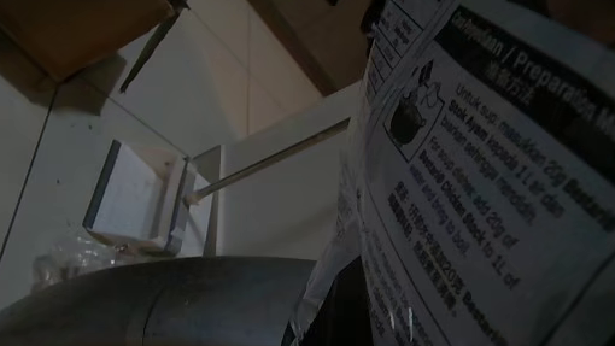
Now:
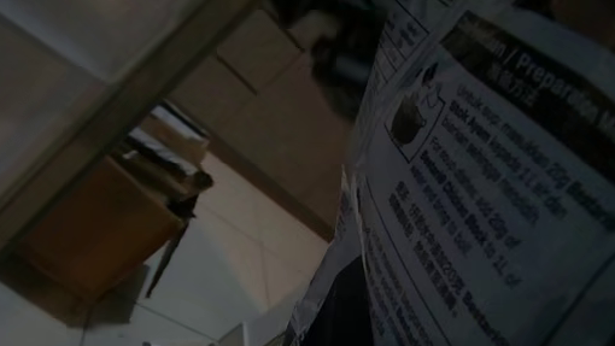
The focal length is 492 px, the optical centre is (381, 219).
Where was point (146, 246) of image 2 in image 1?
[127, 29]
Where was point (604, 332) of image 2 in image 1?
on the gripper
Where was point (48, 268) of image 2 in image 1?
[9, 27]
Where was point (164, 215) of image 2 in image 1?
out of view
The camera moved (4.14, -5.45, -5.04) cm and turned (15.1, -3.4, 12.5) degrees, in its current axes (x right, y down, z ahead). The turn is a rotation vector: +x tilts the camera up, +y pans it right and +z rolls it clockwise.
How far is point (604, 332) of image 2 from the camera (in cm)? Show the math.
Match in image 1: it moves with the camera, so can't triangulate
Depth by eye ≈ 6.7 cm
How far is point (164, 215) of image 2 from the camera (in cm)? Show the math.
Match in image 1: out of view, so can't triangulate
Depth by eye ≈ 95.0 cm
